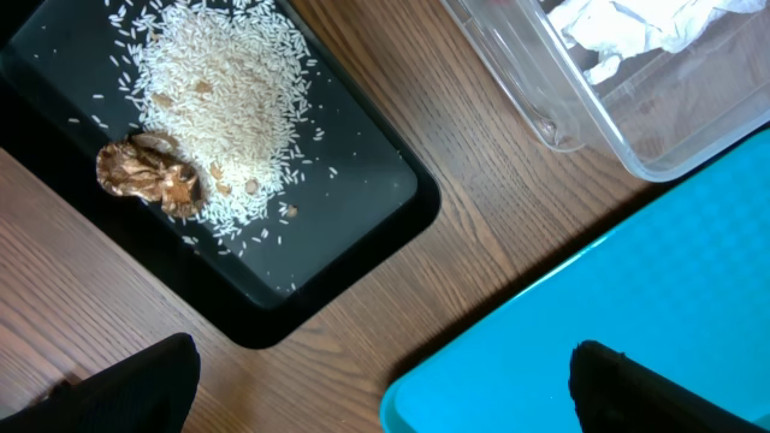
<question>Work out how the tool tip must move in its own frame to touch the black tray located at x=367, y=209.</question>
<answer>15 mm left, 52 mm down and 197 mm forward.</answer>
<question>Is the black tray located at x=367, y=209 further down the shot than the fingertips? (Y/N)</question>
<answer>N.</answer>
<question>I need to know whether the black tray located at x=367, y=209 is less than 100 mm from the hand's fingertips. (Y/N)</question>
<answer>N.</answer>
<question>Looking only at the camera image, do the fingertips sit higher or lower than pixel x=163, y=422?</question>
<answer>Higher.</answer>
